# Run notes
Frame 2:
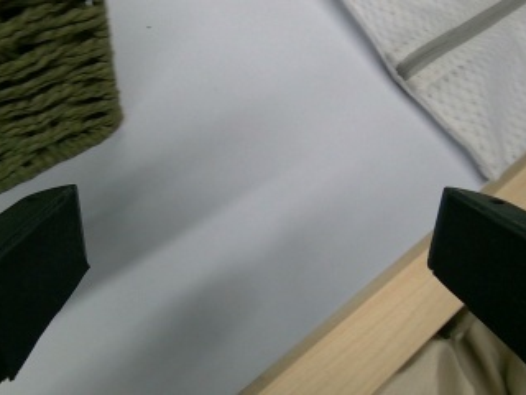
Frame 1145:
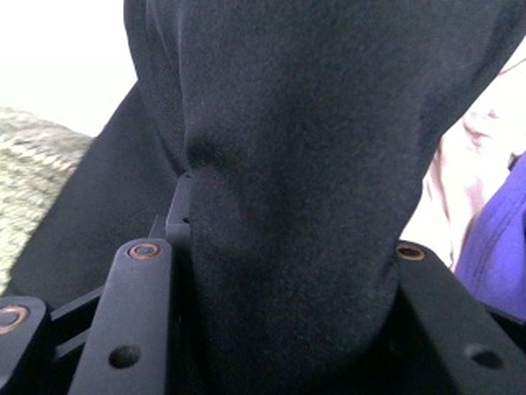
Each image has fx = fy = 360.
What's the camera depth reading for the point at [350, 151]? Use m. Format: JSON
{"value_m": 0.058}
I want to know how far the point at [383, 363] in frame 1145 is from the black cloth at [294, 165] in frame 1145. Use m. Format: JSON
{"value_m": 0.042}
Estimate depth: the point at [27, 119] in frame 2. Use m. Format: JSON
{"value_m": 0.121}
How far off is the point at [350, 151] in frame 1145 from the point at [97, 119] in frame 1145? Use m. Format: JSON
{"value_m": 0.263}
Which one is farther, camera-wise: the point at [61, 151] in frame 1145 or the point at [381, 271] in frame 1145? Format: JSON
{"value": "point at [61, 151] in frame 1145"}
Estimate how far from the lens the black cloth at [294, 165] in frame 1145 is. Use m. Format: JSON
{"value_m": 0.061}
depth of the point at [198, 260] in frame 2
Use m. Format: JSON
{"value_m": 0.151}
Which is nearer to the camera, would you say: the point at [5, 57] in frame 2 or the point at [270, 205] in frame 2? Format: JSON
{"value": "point at [5, 57] in frame 2"}
